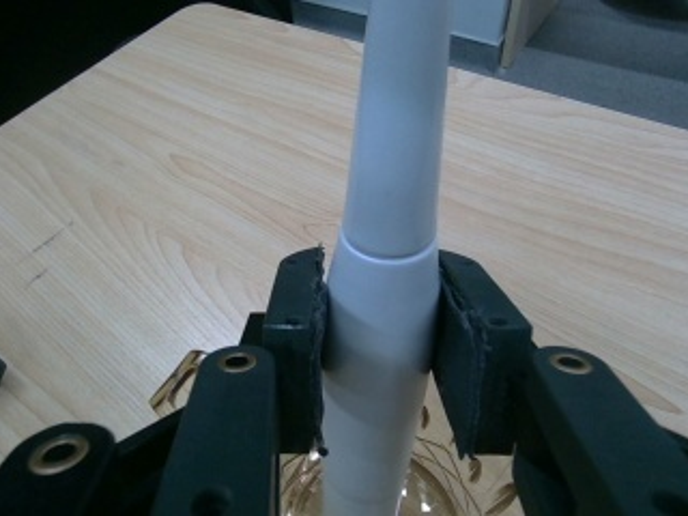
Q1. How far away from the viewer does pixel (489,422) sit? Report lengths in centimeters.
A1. Looks like 7.8 centimeters.

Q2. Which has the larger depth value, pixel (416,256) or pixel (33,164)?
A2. Farther: pixel (33,164)

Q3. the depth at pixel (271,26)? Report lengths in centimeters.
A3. Roughly 42.2 centimeters.

